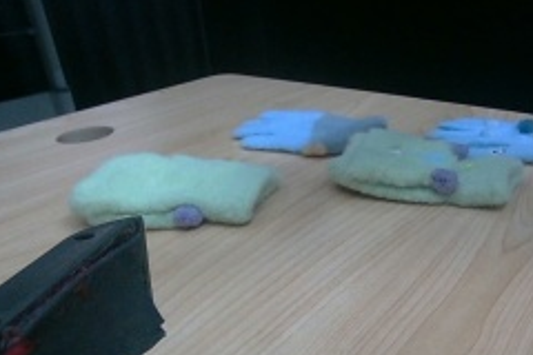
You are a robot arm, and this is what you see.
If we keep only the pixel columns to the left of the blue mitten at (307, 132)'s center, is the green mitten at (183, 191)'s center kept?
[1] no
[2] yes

2

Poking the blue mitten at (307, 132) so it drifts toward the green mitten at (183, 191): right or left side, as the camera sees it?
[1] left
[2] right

2

